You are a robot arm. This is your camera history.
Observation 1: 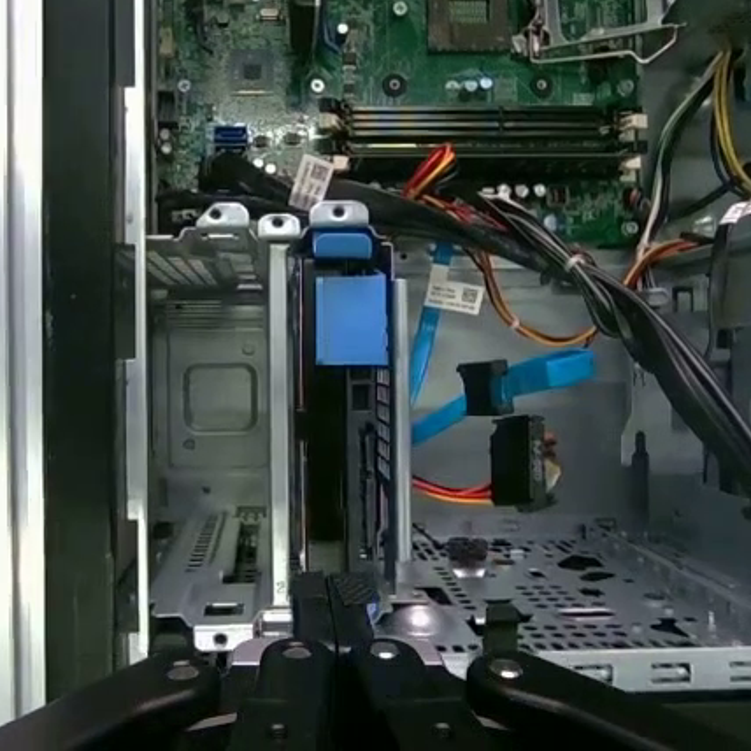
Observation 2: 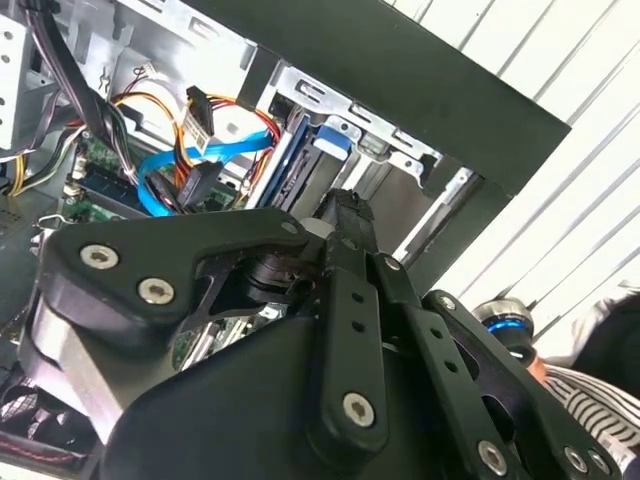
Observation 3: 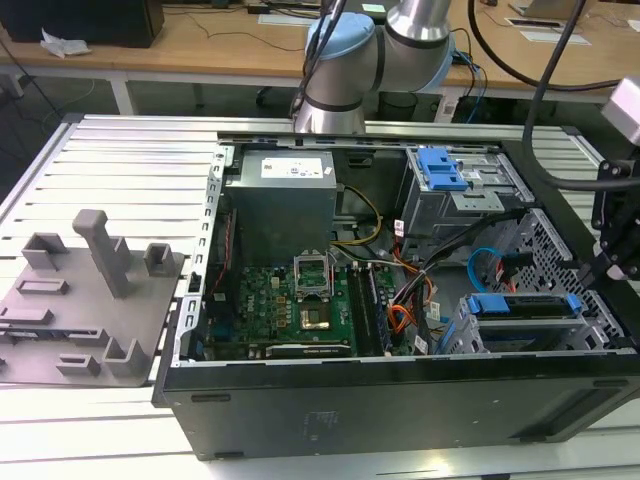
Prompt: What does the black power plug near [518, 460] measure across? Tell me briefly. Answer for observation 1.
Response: 1.5 centimeters, roughly.

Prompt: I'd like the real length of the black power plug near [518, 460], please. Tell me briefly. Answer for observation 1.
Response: around 2.3 centimeters

